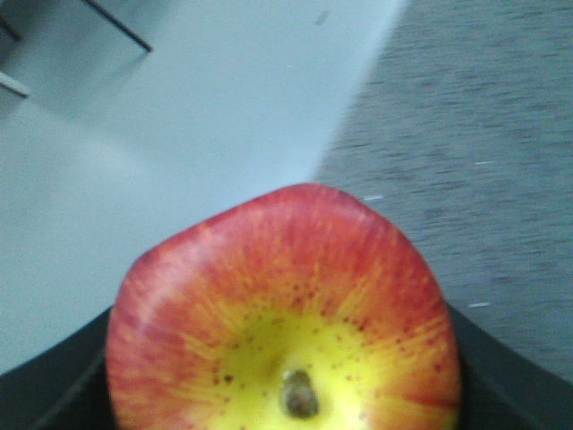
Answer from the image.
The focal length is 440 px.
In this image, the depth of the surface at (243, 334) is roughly 7.4 centimetres.
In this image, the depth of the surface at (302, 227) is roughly 7.6 centimetres.
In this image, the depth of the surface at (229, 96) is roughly 126.9 centimetres.
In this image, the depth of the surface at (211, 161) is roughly 121.4 centimetres.
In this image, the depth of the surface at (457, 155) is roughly 24.2 centimetres.
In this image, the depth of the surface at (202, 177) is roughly 121.2 centimetres.
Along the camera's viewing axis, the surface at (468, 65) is 26.0 centimetres out.
